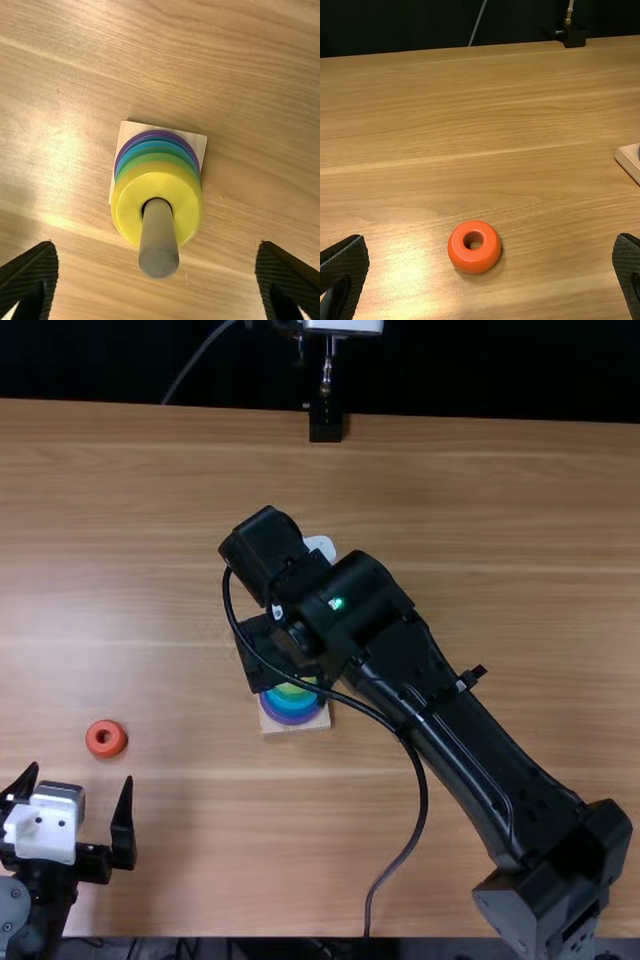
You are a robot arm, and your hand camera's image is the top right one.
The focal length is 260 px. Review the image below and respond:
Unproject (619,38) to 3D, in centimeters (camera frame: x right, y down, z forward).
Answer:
(31.8, -27.6, 57.8)

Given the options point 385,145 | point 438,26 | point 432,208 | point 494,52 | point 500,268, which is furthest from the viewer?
point 438,26

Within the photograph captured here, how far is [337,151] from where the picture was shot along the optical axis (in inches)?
12.99

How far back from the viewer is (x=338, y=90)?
0.446 meters

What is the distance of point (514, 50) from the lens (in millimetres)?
545

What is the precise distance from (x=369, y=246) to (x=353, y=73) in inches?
14.91

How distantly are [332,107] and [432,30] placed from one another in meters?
0.311

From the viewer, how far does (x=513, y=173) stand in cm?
28.9

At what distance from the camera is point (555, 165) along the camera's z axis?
296 millimetres

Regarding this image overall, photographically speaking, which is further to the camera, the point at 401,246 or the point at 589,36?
the point at 589,36

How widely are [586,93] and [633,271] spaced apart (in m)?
0.388

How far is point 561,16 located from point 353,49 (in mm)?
497

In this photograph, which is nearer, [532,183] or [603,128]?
[532,183]

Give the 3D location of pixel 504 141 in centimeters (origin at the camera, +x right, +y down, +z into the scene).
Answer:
(3.1, -2.3, 33.0)

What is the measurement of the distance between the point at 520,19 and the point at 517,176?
478mm

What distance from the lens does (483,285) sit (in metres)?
0.203

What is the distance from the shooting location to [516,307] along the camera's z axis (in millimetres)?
191

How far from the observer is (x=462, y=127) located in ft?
1.165

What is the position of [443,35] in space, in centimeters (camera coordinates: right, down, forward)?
(-8.5, -29.1, 60.8)

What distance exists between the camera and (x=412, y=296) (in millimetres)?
200

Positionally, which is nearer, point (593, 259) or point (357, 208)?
point (593, 259)

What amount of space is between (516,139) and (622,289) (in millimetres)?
266

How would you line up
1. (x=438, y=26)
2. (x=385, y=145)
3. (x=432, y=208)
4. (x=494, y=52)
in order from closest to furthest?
(x=432, y=208) < (x=385, y=145) < (x=494, y=52) < (x=438, y=26)
